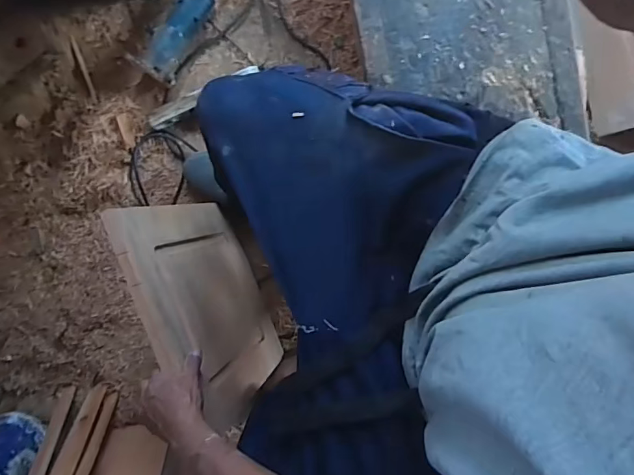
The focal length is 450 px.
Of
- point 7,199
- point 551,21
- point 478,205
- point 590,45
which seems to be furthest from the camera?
point 7,199

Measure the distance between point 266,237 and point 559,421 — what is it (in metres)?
0.362

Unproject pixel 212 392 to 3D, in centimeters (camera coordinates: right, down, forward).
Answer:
(-17.2, 25.7, 74.5)

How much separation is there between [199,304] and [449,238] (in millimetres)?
517

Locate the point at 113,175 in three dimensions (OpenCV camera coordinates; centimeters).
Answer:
(-48.2, -14.8, 106.3)

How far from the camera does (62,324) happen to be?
3.529ft

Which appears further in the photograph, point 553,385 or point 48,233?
point 48,233

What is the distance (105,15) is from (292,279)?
2.942 ft

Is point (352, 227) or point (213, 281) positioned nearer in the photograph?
point (352, 227)

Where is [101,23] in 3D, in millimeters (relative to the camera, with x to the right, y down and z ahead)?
(-487, -485, 1013)

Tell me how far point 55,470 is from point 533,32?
3.983 ft

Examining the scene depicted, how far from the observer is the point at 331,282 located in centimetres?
48.6

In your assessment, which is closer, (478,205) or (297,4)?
(478,205)

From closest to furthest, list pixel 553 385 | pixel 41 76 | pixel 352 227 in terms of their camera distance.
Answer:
pixel 553 385 → pixel 352 227 → pixel 41 76

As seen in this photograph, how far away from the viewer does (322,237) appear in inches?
18.77

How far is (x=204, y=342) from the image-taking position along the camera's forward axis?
2.527ft

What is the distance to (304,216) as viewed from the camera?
1.555ft

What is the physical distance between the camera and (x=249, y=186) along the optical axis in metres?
0.492

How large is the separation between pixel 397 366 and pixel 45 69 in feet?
3.245

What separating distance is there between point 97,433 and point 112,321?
0.254m

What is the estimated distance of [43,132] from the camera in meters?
1.067

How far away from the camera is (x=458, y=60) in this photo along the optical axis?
0.549m

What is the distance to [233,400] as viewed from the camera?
0.780 m
